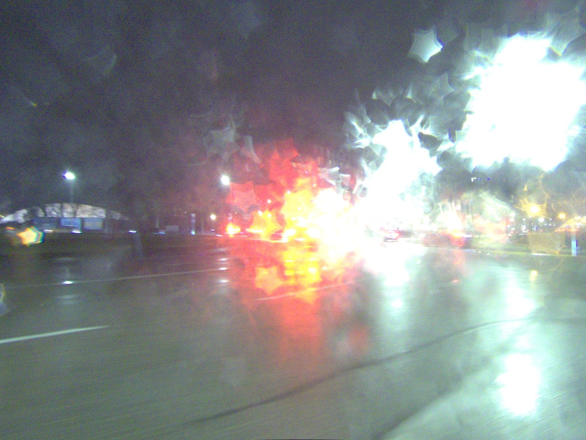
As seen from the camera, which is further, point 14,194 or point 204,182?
point 204,182

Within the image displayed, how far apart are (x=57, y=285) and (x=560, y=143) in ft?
69.1

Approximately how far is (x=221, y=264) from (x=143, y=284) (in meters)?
4.04

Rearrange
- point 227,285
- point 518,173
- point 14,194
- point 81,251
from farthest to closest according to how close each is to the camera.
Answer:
point 14,194, point 518,173, point 81,251, point 227,285

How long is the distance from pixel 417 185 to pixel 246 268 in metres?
38.9

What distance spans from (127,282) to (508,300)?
8.13m

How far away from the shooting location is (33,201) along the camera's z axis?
252 ft

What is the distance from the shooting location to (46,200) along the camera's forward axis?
78.9 m

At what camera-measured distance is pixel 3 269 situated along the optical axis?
33.8ft

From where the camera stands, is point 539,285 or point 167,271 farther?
point 167,271

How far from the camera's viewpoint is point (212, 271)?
1031 centimetres

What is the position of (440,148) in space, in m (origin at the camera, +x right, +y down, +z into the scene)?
(18.16, -8.38, 43.87)

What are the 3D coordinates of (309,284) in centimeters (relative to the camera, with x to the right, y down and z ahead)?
(38, 146, 846)

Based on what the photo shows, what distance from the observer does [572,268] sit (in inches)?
445

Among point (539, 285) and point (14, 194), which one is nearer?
point (539, 285)

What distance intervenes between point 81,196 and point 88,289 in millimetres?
85201

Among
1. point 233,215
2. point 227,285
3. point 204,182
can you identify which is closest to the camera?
point 227,285

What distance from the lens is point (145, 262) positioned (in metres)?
12.3

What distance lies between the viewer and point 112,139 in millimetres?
23421

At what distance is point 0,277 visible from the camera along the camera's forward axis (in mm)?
9004

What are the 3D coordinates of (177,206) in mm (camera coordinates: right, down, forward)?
(-22286, -2530, 70134)

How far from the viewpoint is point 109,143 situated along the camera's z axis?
23.3 metres

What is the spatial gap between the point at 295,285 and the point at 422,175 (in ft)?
134
